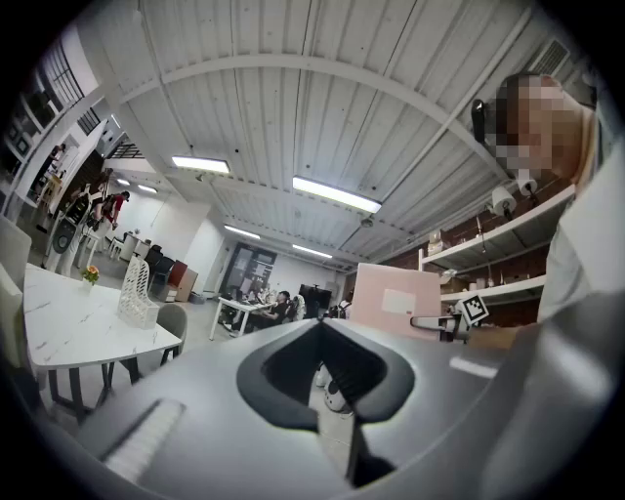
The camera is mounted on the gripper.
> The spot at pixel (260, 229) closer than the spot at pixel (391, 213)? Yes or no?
no
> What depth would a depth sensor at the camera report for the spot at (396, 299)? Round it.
0.3 metres
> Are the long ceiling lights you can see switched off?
No, the long ceiling lights are on.
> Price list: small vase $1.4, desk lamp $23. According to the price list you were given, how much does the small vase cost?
The small vase costs $1.4.
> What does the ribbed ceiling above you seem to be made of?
Corrugated metal sheets
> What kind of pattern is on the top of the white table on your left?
Marbled
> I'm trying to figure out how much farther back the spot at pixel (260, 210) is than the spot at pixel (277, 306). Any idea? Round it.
0.6 metres
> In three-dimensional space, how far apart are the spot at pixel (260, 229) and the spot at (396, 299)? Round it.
4.7 metres
